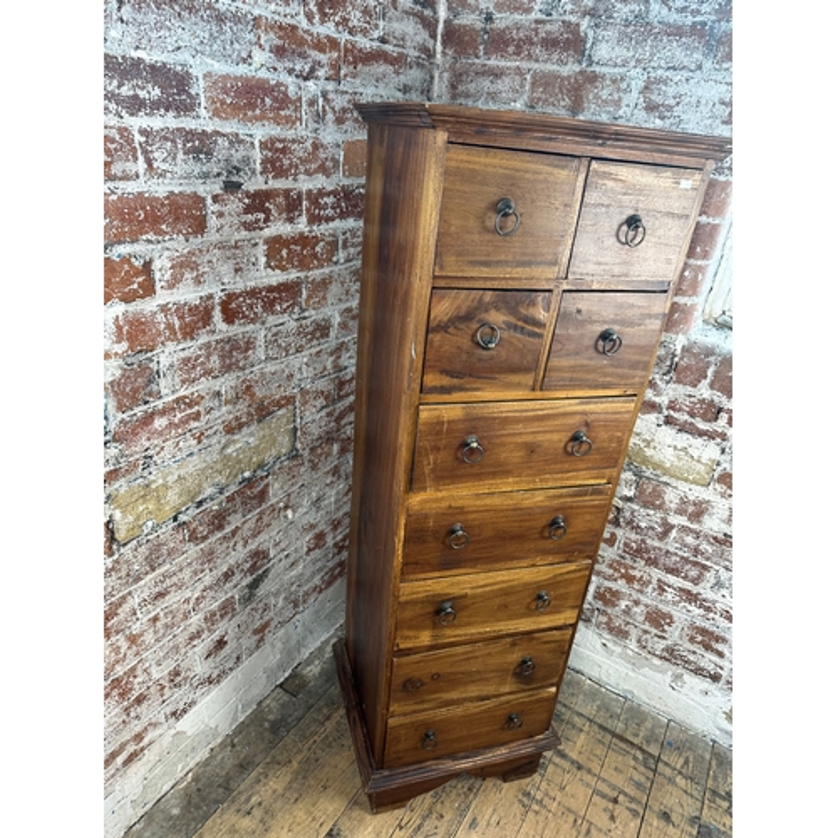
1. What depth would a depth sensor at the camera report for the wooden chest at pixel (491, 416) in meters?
Around 1.35m.
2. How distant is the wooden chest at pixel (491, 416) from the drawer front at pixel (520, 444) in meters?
Around 0.08m.
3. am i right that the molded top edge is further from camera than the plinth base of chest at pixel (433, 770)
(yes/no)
No.
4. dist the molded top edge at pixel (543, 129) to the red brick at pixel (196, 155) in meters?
Around 0.56m.
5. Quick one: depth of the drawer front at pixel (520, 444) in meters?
Around 1.39m.
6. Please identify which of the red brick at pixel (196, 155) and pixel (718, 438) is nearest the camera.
The red brick at pixel (196, 155).
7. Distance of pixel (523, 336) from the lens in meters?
Around 1.30m.
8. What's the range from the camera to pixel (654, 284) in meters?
Around 1.33m.
